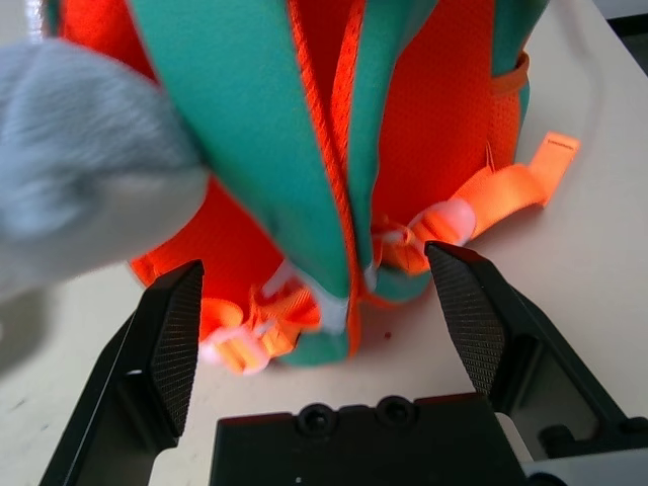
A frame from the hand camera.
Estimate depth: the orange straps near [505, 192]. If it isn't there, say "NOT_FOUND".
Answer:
253 mm
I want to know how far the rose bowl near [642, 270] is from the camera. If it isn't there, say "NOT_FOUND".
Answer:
NOT_FOUND
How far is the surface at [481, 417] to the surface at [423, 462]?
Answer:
14 mm
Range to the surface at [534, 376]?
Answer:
89 mm
